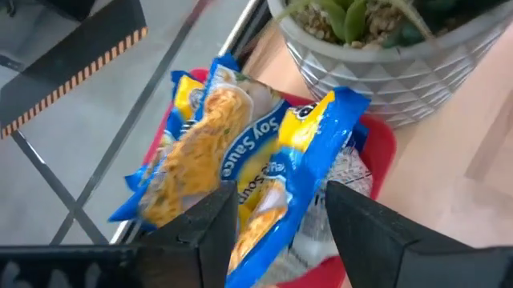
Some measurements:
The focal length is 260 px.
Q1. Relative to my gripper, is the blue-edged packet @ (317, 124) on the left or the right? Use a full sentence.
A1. To center on the blue-edged packet @ (317, 124), the arm must translate right.

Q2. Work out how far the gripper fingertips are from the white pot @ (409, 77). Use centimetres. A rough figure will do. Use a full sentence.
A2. The gap from the gripper tips to the white pot @ (409, 77) is around 9 cm.

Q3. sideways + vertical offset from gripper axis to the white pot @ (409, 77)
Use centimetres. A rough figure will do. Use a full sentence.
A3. To center the white pot @ (409, 77) on the tool axis, the gripper moves 6 cm right and 4 cm up.

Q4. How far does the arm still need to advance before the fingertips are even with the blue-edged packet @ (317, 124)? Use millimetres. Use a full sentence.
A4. The remaining forward travel before the fingers are even with the blue-edged packet @ (317, 124) is 35 mm.

